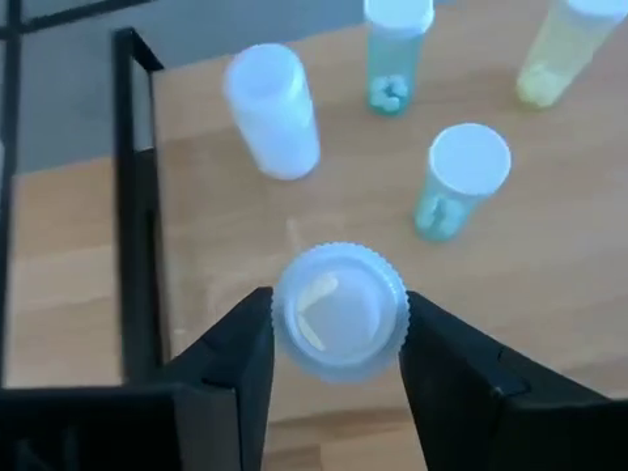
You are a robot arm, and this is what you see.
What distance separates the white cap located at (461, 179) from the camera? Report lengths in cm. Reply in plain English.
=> The camera sees the white cap located at (461, 179) at a depth of 14.0 cm.
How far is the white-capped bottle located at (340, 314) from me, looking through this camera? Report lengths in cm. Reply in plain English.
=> Judging by eye, the white-capped bottle located at (340, 314) is 9.5 cm from the camera.
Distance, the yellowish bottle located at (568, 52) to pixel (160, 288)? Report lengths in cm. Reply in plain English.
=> Pixel (160, 288) lies at a distance from the yellowish bottle located at (568, 52) of about 20.9 cm.
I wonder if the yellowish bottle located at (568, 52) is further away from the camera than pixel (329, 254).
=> Yes.
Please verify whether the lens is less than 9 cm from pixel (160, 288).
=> No.
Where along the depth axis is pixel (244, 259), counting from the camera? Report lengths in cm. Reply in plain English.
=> Judging by eye, pixel (244, 259) is 20.4 cm from the camera.
